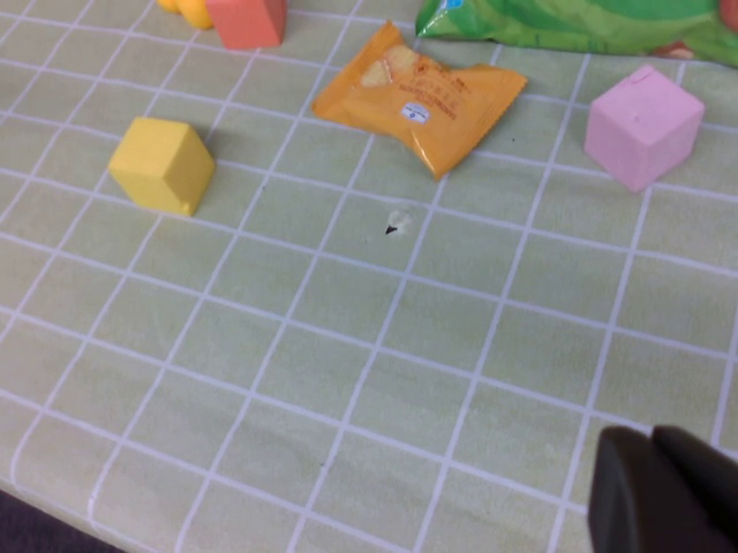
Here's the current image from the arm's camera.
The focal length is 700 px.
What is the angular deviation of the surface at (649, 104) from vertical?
90°
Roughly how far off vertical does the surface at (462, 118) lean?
61°
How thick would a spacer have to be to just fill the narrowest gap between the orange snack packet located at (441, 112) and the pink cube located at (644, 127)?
4.4 cm
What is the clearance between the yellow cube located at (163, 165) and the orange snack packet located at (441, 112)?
6.3 cm
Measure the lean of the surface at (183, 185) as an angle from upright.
3°
